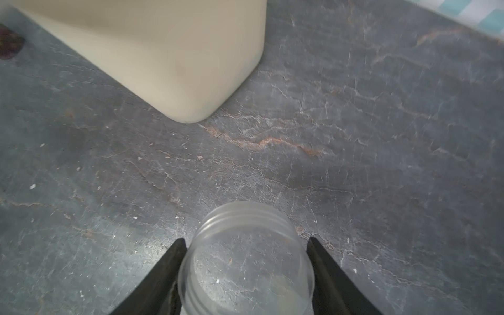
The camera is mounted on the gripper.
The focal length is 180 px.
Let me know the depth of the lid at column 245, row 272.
The lid at column 245, row 272 sits about 79mm away.

